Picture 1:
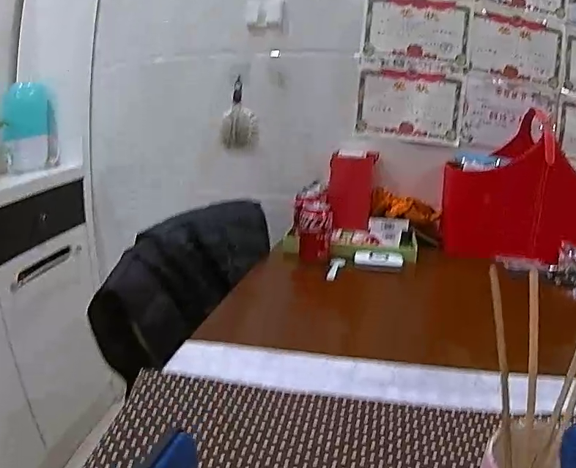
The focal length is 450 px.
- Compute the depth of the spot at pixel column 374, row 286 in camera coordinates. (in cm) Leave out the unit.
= 78.0
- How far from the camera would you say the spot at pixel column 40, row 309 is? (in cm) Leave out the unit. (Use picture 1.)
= 114.4
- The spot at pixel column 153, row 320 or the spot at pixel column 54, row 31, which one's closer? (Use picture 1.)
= spot at pixel column 153, row 320
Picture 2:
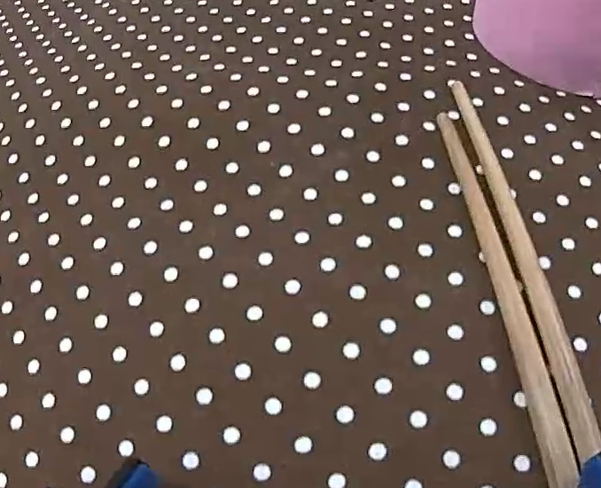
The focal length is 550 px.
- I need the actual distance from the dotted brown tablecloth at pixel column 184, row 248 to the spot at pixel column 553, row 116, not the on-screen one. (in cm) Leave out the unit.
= 13.6
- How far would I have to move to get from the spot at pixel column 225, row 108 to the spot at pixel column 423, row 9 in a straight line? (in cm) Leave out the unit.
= 10.5
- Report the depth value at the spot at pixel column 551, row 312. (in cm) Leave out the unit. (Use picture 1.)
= 68.5
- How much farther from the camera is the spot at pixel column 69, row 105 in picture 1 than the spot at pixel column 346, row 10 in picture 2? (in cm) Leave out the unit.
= 105.8
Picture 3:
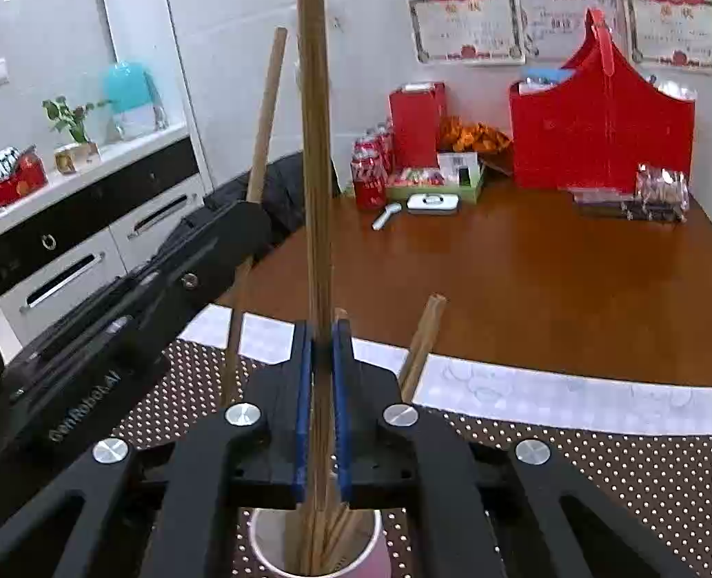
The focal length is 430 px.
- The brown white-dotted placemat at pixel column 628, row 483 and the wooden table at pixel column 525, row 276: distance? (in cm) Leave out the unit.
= 34.6
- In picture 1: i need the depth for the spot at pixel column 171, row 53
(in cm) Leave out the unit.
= 120.3
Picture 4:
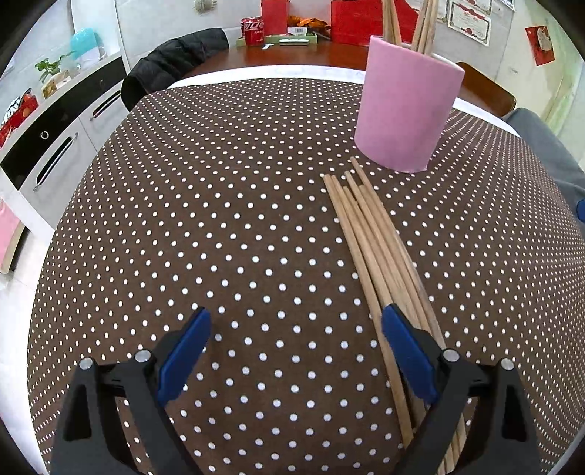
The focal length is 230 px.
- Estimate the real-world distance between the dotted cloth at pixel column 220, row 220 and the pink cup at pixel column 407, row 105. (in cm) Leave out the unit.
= 15.8
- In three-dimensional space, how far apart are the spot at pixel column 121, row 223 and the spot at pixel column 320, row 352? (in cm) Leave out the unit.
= 17.6
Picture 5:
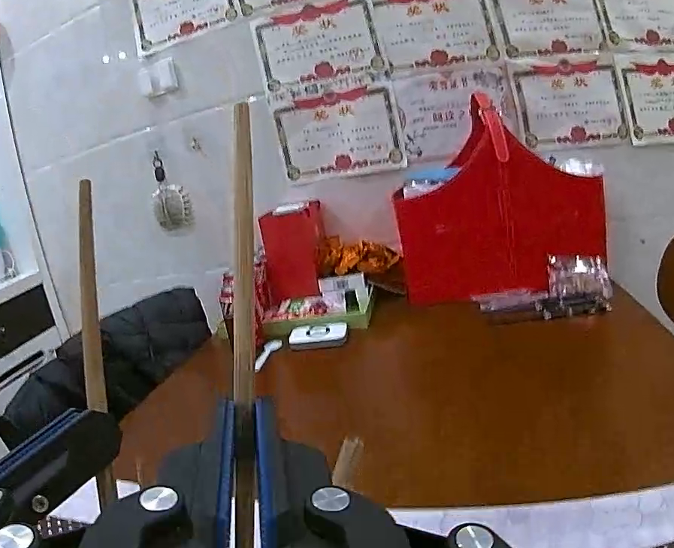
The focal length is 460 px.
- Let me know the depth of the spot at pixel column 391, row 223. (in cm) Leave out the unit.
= 101.7
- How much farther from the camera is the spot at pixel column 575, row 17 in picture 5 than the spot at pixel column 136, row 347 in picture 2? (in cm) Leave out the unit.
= 66.4
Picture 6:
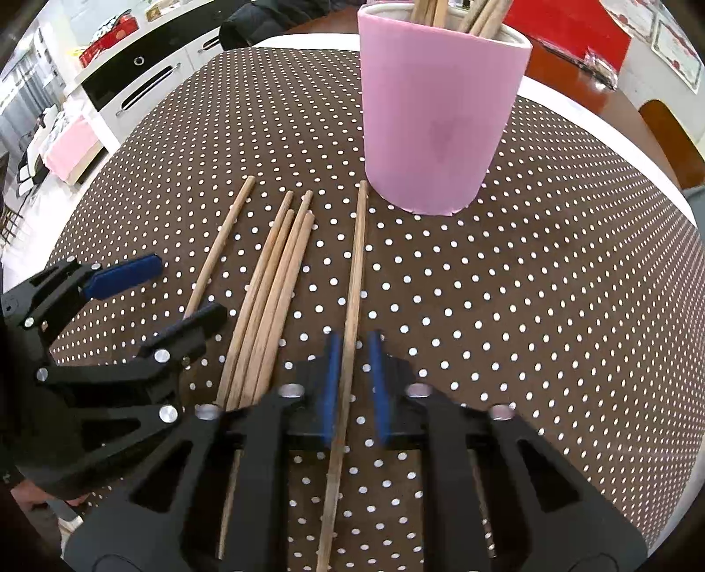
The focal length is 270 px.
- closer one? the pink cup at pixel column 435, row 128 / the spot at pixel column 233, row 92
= pink cup at pixel column 435, row 128
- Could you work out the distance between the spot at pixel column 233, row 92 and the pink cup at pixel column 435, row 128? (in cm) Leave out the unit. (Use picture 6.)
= 25.8
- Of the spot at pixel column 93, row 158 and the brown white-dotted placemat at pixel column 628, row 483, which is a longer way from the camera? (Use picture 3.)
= spot at pixel column 93, row 158
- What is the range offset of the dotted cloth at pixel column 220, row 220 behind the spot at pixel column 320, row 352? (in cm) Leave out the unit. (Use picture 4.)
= 4.4
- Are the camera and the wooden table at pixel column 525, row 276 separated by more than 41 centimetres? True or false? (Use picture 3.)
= True.
